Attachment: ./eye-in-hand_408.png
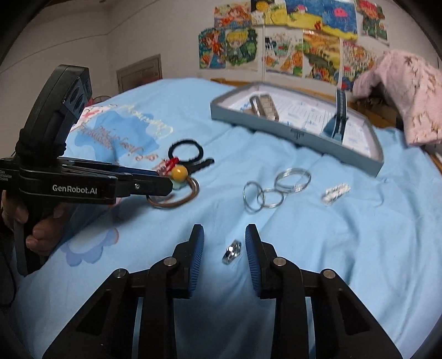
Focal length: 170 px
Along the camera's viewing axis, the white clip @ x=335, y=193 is 16.3 cm out.
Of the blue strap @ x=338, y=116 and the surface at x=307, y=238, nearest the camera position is the surface at x=307, y=238.
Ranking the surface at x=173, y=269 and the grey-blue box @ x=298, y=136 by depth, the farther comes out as the grey-blue box @ x=298, y=136.
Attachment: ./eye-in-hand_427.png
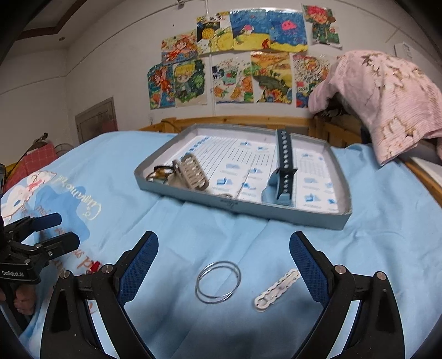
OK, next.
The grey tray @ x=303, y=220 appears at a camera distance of 19.0 cm.
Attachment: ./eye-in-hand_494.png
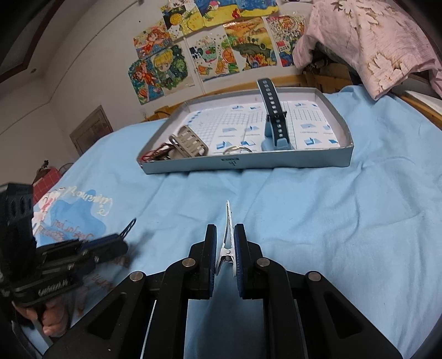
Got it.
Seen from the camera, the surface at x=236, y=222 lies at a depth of 16.7 cm.
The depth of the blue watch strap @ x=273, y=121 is 18.0 cm.
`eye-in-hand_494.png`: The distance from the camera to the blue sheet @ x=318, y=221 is 12.7 cm.
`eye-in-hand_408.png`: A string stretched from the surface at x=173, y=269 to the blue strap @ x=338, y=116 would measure 28.3 cm.
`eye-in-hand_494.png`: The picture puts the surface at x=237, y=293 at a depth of 10.8 cm.
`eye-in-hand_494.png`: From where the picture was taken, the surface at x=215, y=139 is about 30.0 cm away.
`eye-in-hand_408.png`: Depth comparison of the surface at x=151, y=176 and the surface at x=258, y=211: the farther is the surface at x=258, y=211.
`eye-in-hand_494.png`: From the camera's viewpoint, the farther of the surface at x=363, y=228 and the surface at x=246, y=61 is the surface at x=246, y=61.
